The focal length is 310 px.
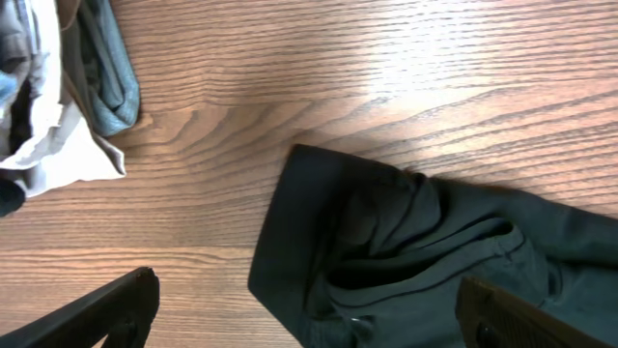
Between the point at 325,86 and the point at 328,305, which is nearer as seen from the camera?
the point at 325,86

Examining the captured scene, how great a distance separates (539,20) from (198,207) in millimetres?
287

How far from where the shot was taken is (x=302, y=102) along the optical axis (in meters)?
0.24

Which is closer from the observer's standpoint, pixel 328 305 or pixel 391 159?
pixel 391 159

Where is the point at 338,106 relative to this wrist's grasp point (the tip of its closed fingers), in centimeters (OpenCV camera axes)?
(2.2, -8.4, 13.9)

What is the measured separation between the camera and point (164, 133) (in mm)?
255

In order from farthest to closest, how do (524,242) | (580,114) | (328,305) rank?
(328,305) > (524,242) > (580,114)

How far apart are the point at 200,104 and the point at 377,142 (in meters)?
0.14

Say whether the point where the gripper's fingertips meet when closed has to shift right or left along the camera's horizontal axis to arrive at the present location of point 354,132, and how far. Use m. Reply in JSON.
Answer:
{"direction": "right", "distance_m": 0.035}

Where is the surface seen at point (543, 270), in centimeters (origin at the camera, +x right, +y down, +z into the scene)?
(18.4, 7.5, 24.4)

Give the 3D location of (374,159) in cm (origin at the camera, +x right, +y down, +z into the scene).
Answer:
(5.0, -1.2, 24.4)

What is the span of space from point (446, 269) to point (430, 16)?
189 mm

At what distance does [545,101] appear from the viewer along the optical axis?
218 millimetres

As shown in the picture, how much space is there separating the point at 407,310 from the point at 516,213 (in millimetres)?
118

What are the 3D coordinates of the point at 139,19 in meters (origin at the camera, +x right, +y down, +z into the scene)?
(-0.126, -0.115, 0.230)

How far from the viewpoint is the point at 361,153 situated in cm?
24.3

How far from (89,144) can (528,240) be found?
32.2 centimetres

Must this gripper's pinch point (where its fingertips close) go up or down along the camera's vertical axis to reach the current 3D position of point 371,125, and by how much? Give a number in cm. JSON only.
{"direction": "up", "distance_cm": 7.1}

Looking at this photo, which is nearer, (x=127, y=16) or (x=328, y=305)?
(x=127, y=16)

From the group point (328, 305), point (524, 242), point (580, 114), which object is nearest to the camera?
point (580, 114)

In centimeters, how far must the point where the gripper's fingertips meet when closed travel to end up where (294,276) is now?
19.4

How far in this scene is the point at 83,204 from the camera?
28.5 cm

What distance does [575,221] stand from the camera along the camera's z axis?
237mm

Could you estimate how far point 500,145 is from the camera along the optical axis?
9.06 inches

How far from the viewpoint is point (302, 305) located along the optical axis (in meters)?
0.28

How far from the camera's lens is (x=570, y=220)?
0.24m

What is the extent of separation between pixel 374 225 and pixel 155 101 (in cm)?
19.9
